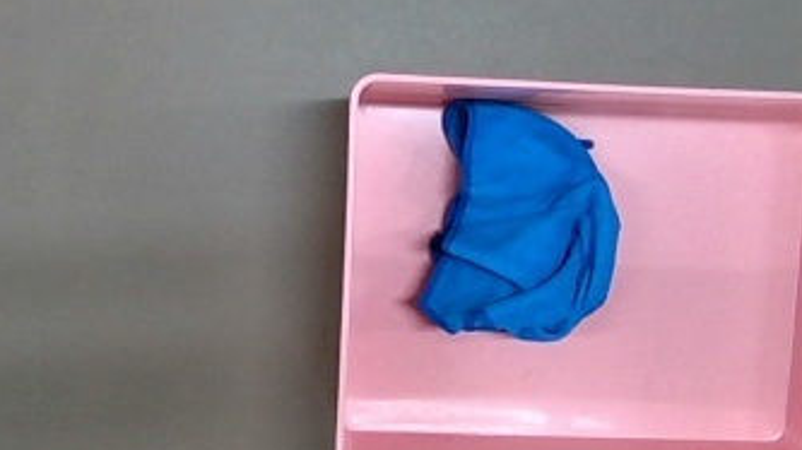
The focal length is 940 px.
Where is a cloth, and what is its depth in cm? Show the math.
Pixel: (526, 251)
Edges: (510, 334), (539, 114)
Size in pixels = √((539 − 510)² + (334 − 114)²) = 222 px
Real size ≈ 13.7 cm
Distance from the camera = focal length × real size / size in pixels = 940 × 13.7 / 222 = 58.0 cm
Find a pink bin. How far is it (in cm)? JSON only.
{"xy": [733, 386], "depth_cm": 62.3}
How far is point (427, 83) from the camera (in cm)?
51.7
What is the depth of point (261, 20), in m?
0.596
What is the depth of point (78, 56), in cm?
59.6
